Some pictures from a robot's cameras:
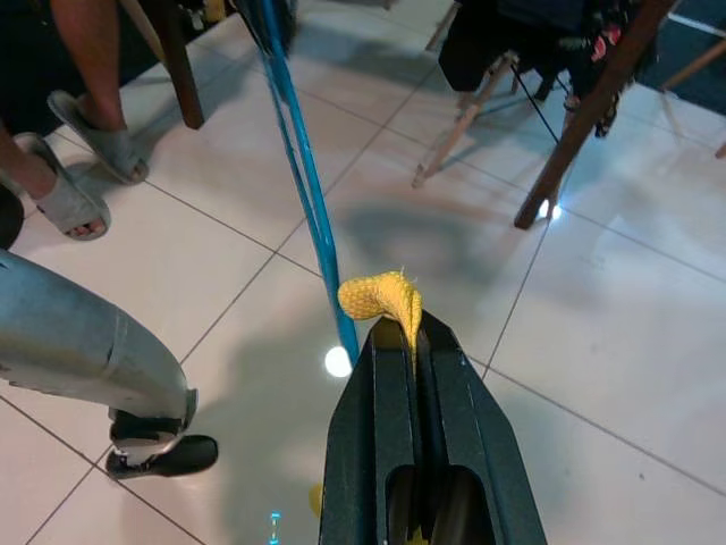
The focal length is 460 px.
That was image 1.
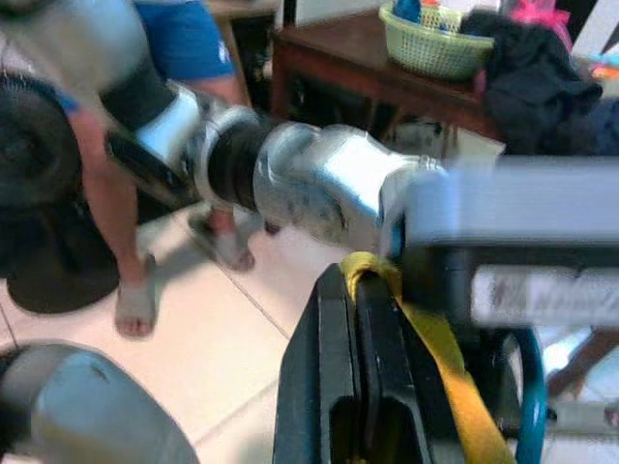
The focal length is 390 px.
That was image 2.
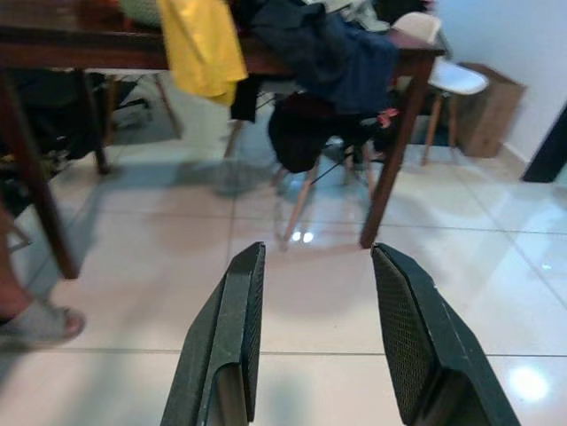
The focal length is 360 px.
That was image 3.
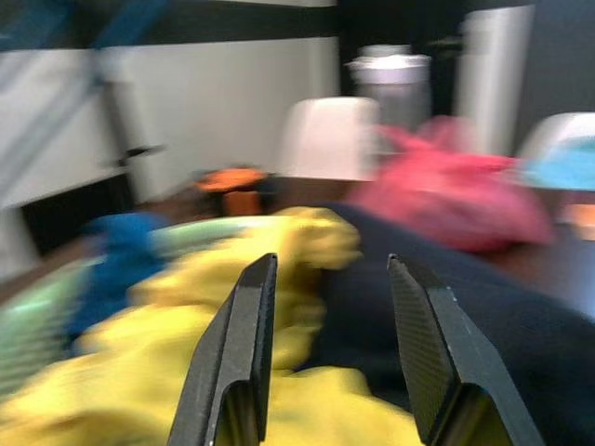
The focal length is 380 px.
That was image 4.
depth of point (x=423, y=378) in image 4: 81 millimeters.
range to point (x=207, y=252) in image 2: 1194 millimeters.
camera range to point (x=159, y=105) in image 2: 260 millimeters.
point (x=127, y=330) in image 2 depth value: 944 millimeters.
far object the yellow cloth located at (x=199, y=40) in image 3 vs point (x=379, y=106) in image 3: Point (x=379, y=106) in image 3.
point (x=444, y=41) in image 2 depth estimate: 702 millimeters.
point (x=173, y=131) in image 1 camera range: 1215 millimeters.
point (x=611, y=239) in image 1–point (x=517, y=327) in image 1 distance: 388 millimeters.
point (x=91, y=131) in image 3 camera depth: 1235 millimeters.
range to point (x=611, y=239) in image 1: 1139 millimeters.
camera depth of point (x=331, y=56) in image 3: 725 millimeters.
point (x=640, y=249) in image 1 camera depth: 1128 millimeters.
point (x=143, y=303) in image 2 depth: 972 millimeters.
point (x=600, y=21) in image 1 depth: 839 millimeters.
